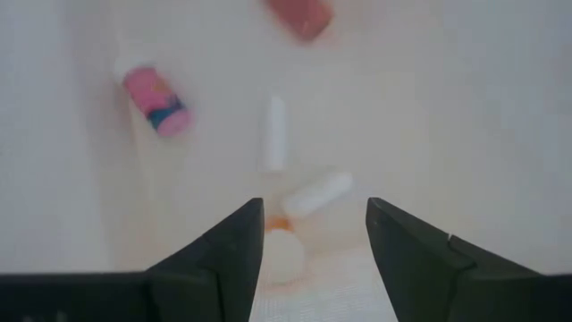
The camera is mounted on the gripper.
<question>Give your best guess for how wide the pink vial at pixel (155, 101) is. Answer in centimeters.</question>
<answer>3.6 cm wide.</answer>
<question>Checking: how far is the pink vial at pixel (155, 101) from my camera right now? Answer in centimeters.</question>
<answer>Somewhere near 27.5 cm.</answer>
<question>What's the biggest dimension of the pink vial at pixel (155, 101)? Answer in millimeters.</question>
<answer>close to 73 mm</answer>
